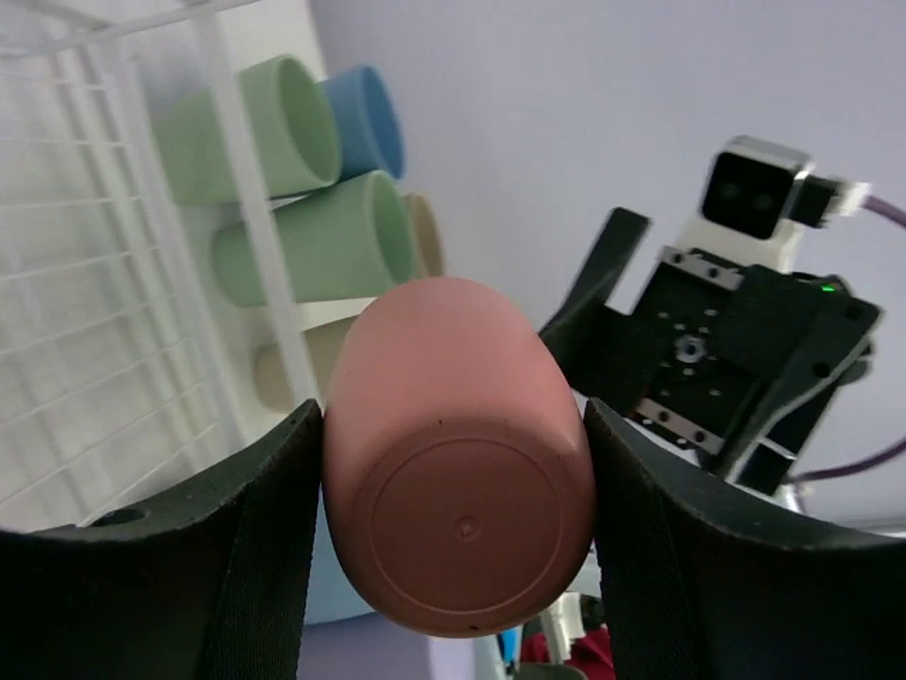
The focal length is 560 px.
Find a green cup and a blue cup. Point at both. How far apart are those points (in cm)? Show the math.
Green cup: at (187, 156), depth ≈ 32.8 cm
Blue cup: at (357, 92), depth ≈ 37.3 cm
Gap in the image plane ≈ 11.0 cm
Depth gap = 37.3 - 32.8 = 4.5 cm
Distance = √(gap in the image plane² + depth gap²) = √(11.0² + 4.5²) = 11.9 cm
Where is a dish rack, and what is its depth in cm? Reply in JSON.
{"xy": [128, 390], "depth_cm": 30.3}
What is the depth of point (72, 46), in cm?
28.3
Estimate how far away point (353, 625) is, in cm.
28.3
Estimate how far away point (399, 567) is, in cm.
10.7
